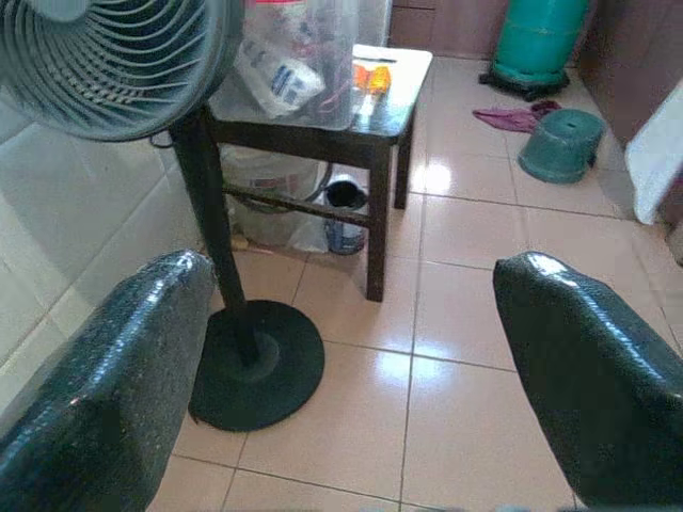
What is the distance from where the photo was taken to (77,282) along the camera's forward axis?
0.697 meters

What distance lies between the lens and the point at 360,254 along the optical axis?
1.097 metres

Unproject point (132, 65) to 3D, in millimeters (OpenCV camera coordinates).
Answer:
(-178, -157, 374)

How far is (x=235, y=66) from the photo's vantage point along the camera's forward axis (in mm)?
660

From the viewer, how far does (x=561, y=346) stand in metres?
0.076

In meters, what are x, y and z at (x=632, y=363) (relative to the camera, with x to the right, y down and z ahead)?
(0.041, 0.016, 0.061)

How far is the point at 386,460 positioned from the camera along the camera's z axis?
30.12 inches

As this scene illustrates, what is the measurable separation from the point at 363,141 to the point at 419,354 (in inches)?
17.89

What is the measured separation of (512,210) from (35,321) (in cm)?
110.6

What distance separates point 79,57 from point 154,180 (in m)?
0.511

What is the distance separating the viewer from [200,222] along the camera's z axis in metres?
0.624

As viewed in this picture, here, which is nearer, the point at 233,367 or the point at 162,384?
the point at 162,384

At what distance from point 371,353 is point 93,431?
874 millimetres

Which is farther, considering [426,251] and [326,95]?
[426,251]

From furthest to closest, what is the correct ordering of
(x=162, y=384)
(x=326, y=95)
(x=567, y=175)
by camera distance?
(x=567, y=175) → (x=326, y=95) → (x=162, y=384)

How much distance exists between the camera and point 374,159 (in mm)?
736

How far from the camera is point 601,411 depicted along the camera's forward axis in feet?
0.220

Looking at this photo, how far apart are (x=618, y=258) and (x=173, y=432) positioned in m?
1.225

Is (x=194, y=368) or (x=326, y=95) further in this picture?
(x=326, y=95)

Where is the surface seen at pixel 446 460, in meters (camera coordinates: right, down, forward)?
(0.186, 0.372, 0.760)

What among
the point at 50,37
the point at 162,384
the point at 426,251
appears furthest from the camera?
the point at 426,251

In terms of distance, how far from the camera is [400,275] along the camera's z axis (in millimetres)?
1044

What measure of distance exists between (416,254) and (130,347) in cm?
105.5
